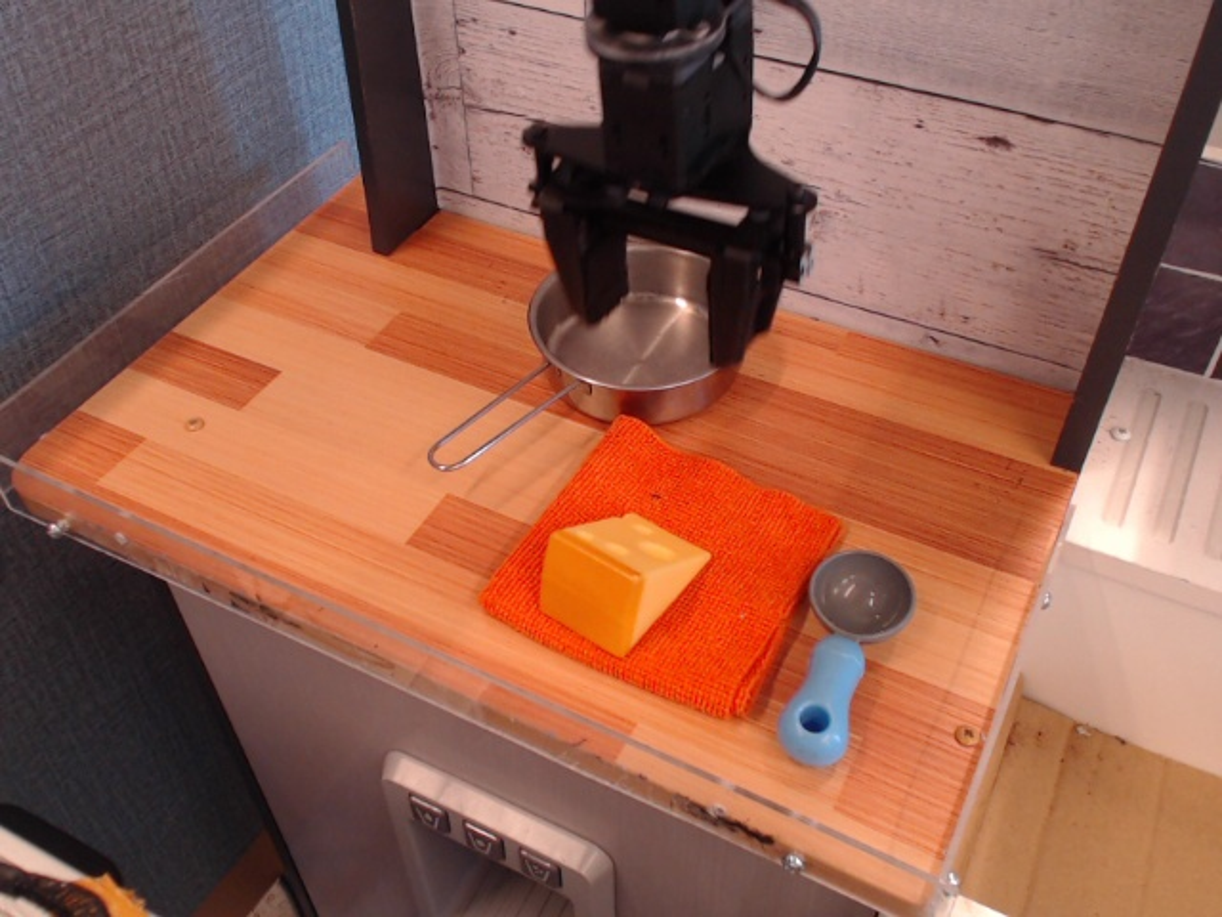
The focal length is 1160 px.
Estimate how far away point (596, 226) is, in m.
0.386
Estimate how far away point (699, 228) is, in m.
0.365
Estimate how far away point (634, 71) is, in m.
0.329
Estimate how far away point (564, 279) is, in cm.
39.9
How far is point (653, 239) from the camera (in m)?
0.376
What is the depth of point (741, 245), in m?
0.351
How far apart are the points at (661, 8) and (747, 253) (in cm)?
7.5
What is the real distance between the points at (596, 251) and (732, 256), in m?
0.063
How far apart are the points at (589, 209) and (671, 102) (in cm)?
6.2
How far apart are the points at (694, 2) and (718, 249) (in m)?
0.073
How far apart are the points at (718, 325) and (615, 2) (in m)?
0.104
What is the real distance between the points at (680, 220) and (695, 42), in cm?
6.4
